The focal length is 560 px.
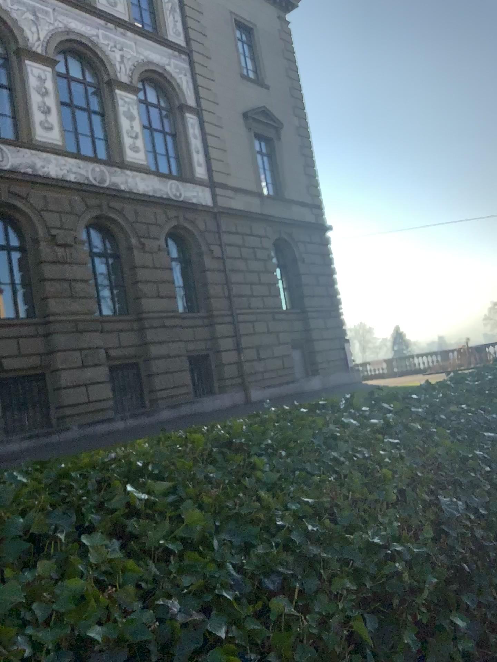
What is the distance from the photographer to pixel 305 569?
4.03 ft

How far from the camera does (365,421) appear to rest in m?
2.23

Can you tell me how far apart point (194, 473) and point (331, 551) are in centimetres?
40

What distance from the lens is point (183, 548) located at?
4.02 ft

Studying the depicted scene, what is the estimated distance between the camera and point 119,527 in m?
1.20

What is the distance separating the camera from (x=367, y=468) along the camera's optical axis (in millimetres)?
1808

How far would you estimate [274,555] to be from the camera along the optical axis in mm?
1221

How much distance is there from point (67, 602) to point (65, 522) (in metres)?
0.26

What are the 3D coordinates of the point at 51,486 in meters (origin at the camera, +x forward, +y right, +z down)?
(1.30, -0.46, 0.38)

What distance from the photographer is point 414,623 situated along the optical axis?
1417mm

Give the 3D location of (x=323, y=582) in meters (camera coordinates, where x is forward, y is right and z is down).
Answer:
(1.20, 0.17, 0.56)

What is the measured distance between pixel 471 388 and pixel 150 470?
7.33ft

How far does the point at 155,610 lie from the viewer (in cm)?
97

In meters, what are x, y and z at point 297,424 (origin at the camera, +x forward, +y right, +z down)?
(2.08, 0.19, 0.38)

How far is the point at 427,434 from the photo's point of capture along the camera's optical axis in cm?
226

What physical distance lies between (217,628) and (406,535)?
2.50 feet
